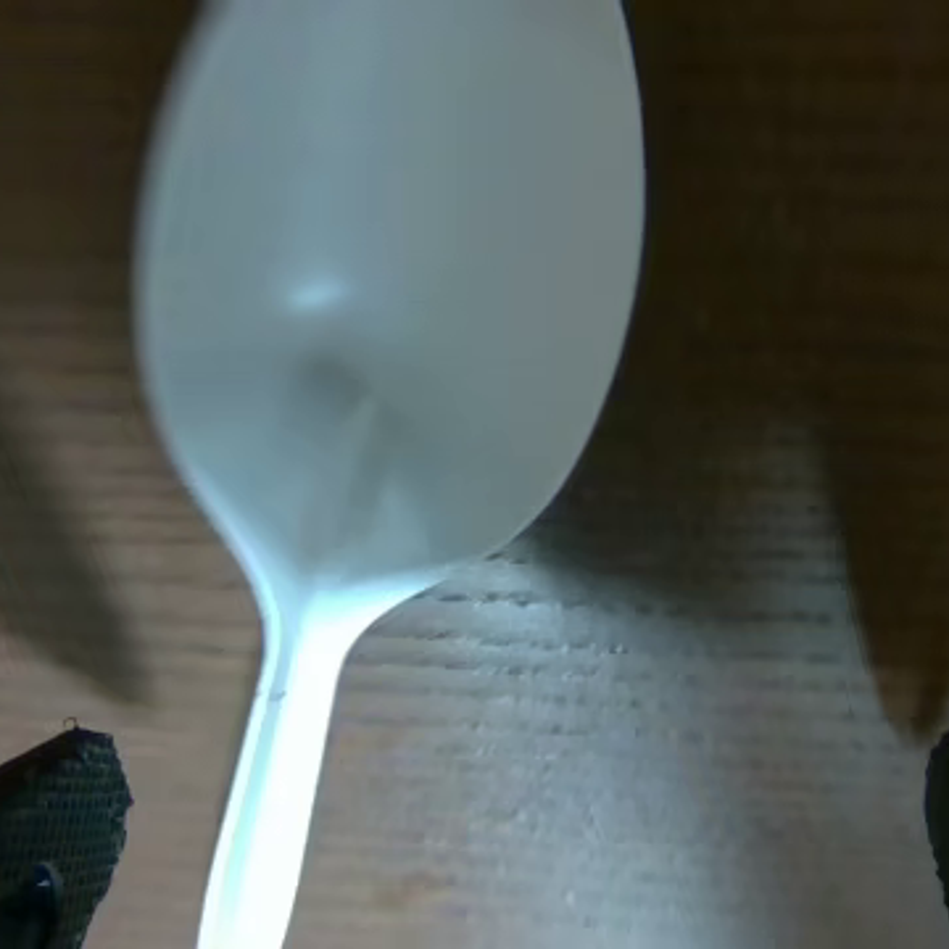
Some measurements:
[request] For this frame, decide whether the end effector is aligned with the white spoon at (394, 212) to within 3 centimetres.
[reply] No
